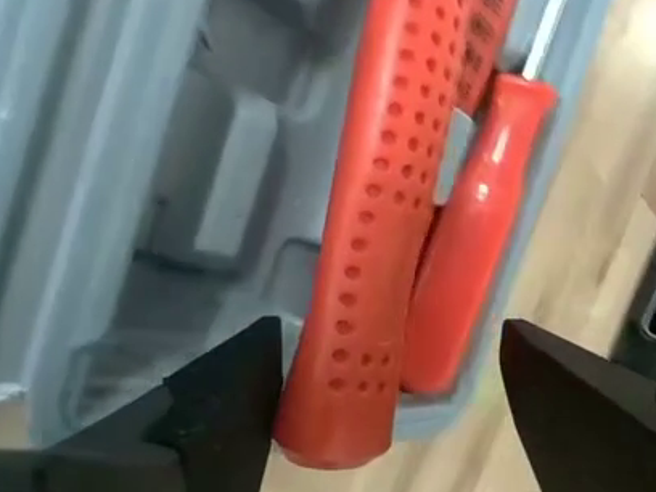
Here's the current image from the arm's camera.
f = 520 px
The 3D distance between the red dotted handle at pixel [370, 229] and the smooth red screwdriver handle at pixel [468, 229] comes to 1.9 inches.
Between the red dotted handle at pixel [370, 229] and the smooth red screwdriver handle at pixel [468, 229], the one lying at greater depth is the smooth red screwdriver handle.
Along the camera's viewing axis, the point at [333, 311] is 3.5 inches out.
Relative to the camera, the point at [8, 20] sits at a depth of 2.7 inches.
The depth of the point at [200, 290] is 4.0 inches.
